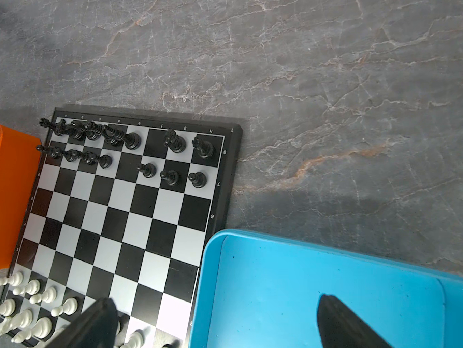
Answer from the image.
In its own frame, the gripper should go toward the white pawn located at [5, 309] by 10 inches to the left and 7 inches down.
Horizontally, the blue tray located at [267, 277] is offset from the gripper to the right.
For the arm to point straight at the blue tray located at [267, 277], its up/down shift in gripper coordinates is 4 inches down.
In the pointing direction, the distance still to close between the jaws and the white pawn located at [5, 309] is 5 inches.
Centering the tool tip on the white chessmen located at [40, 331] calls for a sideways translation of 8 inches to the left.
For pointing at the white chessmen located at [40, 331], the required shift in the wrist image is down.
